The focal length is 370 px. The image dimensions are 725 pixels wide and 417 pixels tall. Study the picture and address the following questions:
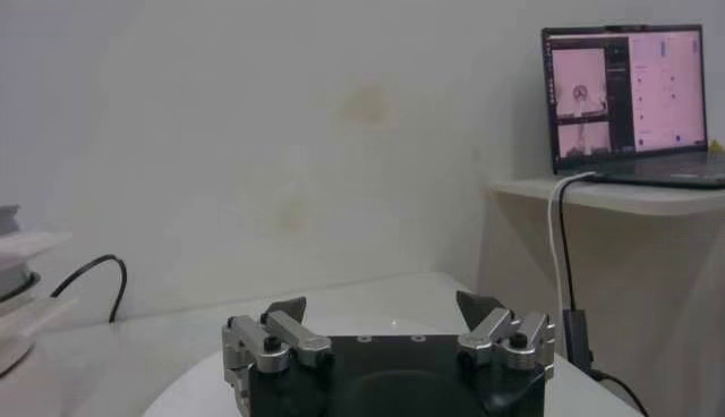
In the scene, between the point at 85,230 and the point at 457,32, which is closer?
the point at 85,230

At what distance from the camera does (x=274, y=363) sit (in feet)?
0.463

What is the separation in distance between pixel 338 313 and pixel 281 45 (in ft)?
1.490

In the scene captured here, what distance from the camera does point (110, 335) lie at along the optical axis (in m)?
0.570

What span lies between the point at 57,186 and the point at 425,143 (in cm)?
62.8

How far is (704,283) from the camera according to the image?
0.931 metres

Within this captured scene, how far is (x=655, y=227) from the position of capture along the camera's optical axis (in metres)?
0.864

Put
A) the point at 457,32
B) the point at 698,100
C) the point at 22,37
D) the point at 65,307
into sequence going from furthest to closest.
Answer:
the point at 698,100 > the point at 457,32 > the point at 22,37 > the point at 65,307

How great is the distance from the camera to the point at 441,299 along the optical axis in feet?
2.004

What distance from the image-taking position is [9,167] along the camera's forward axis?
1.873 feet

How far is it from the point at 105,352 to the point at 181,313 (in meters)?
0.127

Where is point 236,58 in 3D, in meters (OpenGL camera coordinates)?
(-0.215, 0.261, -0.618)

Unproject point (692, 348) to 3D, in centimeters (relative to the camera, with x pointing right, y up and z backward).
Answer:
(84.4, -34.2, -95.3)

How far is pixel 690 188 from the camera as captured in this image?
0.455 m

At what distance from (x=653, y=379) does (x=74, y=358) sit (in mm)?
1228

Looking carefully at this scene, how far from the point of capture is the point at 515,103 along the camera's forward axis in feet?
2.489

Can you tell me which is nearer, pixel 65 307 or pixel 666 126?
pixel 65 307
